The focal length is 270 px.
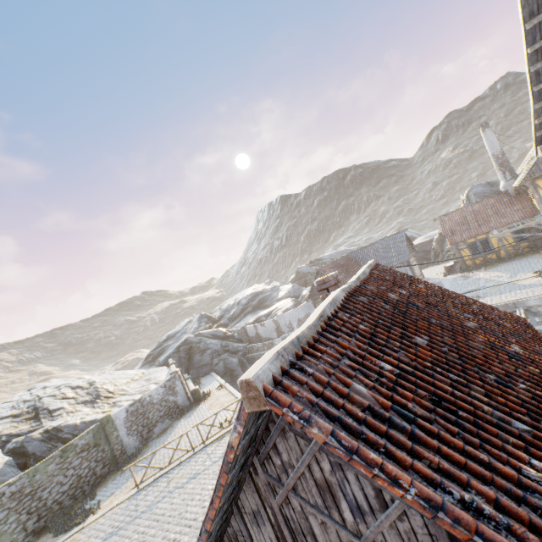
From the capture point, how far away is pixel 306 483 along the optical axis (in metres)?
3.33

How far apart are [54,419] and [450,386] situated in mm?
27256

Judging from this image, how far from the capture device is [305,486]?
3.34 meters

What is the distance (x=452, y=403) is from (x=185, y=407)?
75.1 ft

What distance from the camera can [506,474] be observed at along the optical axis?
2.38 metres

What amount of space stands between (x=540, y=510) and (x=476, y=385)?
1676mm

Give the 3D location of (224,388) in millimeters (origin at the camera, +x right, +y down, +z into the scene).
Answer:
(-3954, 10049, 23219)

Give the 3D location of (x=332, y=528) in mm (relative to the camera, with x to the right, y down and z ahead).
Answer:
(738, 3088, 3256)

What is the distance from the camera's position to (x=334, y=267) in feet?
99.8

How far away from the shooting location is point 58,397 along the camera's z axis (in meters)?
23.6

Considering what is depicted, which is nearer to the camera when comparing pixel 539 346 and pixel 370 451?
pixel 370 451

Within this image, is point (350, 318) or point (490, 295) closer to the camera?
point (350, 318)

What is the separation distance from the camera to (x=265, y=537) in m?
3.85

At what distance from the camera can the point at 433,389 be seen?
327cm

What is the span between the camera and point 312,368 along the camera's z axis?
10.1 feet

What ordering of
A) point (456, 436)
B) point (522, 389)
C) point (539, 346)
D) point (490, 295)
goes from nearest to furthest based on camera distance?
point (456, 436) → point (522, 389) → point (539, 346) → point (490, 295)

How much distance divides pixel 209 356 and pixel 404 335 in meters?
29.6

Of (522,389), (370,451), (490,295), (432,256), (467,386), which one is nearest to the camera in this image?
(370,451)

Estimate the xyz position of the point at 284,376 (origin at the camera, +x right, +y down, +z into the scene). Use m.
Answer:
(0.14, 1.10, 2.83)

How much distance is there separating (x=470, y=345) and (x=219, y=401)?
766 inches

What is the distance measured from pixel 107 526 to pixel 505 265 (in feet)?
103

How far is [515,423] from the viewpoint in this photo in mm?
3082

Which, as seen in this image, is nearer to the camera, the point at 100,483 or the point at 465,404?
the point at 465,404
